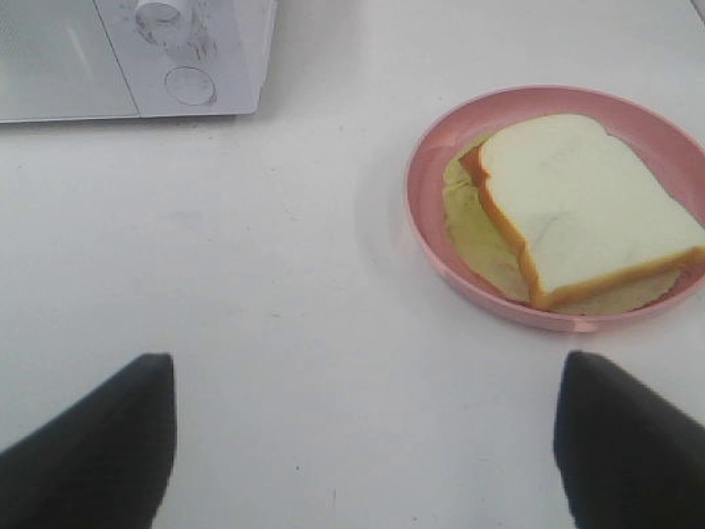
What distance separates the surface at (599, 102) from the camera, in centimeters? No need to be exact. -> 48 centimeters.
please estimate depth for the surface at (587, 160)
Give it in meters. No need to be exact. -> 0.41 meters.
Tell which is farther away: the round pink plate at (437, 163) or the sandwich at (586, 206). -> The round pink plate.
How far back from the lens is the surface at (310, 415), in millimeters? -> 379 millimeters.
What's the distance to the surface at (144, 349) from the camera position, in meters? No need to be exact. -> 0.41 meters.
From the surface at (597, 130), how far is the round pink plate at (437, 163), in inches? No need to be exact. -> 4 inches.
